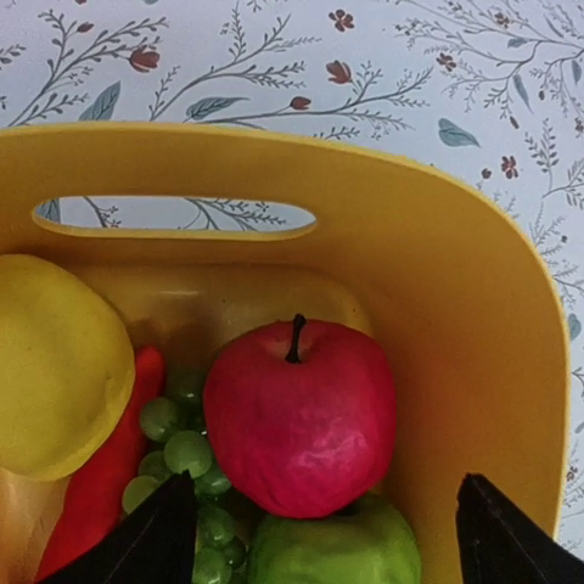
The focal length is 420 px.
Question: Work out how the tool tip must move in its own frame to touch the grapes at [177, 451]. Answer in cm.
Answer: Left 5.5 cm, down 2.7 cm and forward 3.6 cm.

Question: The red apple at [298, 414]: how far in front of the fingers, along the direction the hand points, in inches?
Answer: ~1.3 in.

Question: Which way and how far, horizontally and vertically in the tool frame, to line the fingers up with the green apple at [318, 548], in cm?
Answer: Left 0.3 cm and down 5.5 cm.

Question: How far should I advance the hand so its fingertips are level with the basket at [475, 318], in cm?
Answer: ~4.7 cm.

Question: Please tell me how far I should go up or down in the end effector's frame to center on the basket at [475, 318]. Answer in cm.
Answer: Up 2.4 cm.

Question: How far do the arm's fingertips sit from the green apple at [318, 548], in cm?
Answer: ~5.7 cm.

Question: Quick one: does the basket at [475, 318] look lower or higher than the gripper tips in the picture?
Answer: Higher.

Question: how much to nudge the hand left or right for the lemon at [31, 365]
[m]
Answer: Left 0.084 m.

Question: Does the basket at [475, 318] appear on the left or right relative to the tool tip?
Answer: Right.

